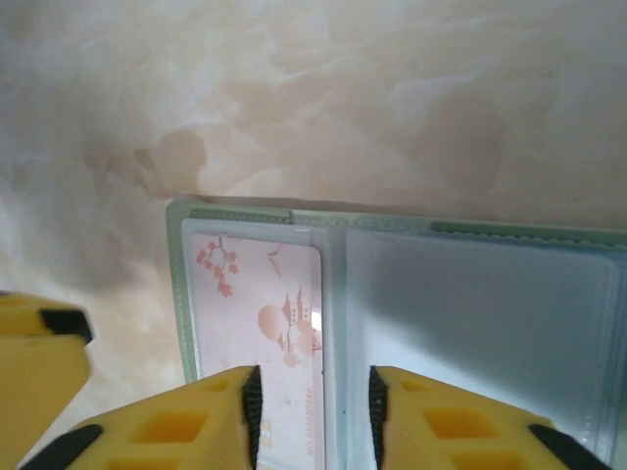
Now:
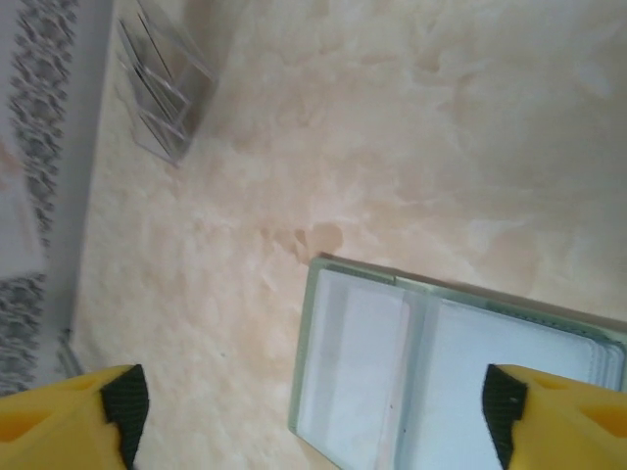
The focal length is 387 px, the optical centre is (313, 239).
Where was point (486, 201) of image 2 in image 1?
[417, 52]
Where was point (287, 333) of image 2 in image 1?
[158, 298]
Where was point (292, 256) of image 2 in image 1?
[139, 189]
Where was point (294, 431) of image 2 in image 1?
hidden
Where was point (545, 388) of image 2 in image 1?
on the gripper
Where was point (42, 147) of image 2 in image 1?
out of view
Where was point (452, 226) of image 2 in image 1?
[367, 103]
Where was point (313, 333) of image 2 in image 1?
[192, 294]
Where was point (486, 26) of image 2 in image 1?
out of view
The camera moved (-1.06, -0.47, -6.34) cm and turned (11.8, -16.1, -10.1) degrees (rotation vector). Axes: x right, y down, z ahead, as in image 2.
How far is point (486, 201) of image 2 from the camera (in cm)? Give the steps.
Same point in image 1: (417, 52)
Lens distortion: small
With the camera's turn undone = (417, 52) rotated by (-11.8, 16.1, 10.1) degrees = (561, 156)
Shift in x = 561 − 486 = 75 px
Pixels from centre = 561 − 313 = 248 px
Depth = (focal length × move right − pixels from centre × move ahead) / shift = (387 × (-1.06) − 248 × (-6.34)) / 75 = (-410.22 − (-1572.32)) / 75 = 1162.1 / 75 = 15.5 cm
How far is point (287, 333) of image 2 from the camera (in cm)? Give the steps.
Same point in image 1: (158, 298)
Lens distortion: small
With the camera's turn undone = (158, 298) rotated by (-11.8, 16.1, 10.1) degrees = (255, 357)
Shift in x = 255 − 287 = -32 px
Pixels from centre = 255 − 313 = -58 px
Depth = (focal length × move right − pixels from centre × move ahead) / shift = (387 × (-1.06) − (-58) × (-6.34)) / (-32) = (-410.22 − 367.72) / (-32) = -777.94 / (-32) = 24.3 cm
